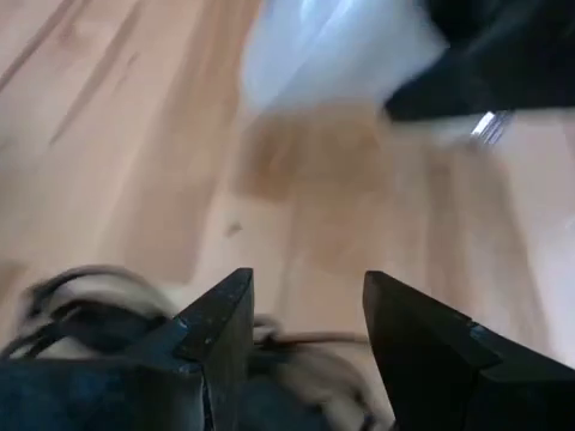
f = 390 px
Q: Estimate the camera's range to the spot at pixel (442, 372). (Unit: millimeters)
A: about 66 millimeters
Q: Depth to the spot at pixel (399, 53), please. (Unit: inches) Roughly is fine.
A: about 6 inches
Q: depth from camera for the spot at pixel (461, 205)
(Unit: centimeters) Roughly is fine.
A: about 22 centimeters
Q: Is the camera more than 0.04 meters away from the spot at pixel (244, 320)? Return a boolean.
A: true
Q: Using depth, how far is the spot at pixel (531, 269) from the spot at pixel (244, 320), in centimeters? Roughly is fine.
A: about 18 centimeters
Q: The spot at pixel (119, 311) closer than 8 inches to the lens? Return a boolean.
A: true
